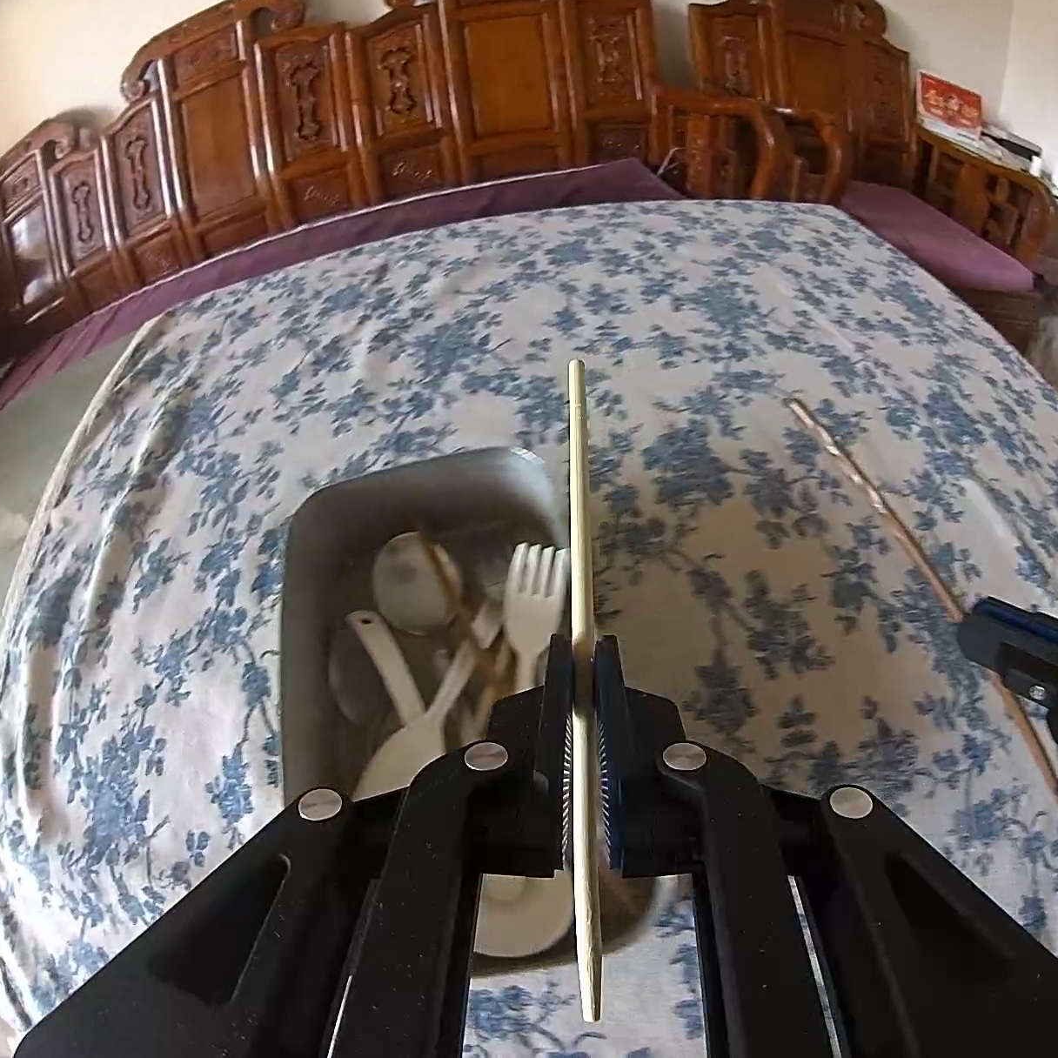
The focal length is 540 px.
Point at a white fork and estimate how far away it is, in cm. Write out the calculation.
Position in the image: (533, 600)
Endpoints: (504, 615), (559, 621)
Apparent size = √((559 − 504)² + (621 − 615)²) = 55 px
Actual size ≈ 2.5 cm
Depth = focal length × actual size ÷ apparent size = 540 × 2.5 ÷ 55 = 24.5 cm
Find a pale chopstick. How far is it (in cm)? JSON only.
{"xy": [857, 478], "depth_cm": 29.8}
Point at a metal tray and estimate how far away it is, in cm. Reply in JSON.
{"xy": [480, 502], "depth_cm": 26.0}
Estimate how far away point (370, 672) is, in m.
0.228
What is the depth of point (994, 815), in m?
0.168
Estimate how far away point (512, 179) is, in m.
1.009
